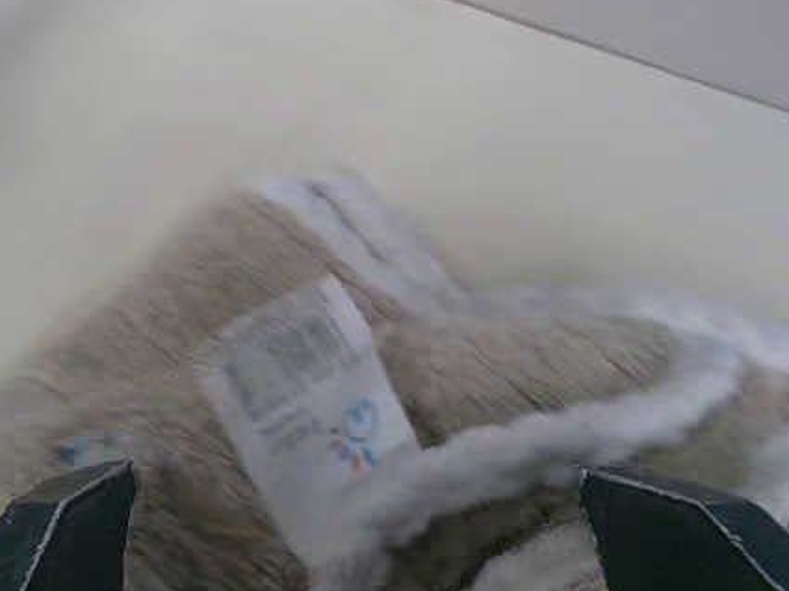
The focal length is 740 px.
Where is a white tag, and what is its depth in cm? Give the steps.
Position in the image: (301, 398)
Edges: (241, 458), (388, 380)
Apparent size = sqrt((388 - 241)**2 + (458 - 380)**2) = 166 px
Actual size ~ 2.6 cm
Distance from the camera = focal length * actual size / apparent size = 740 * 2.6 / 166 = 11.6 cm
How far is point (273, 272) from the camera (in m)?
0.14
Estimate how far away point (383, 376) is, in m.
0.12
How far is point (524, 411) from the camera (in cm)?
11.2
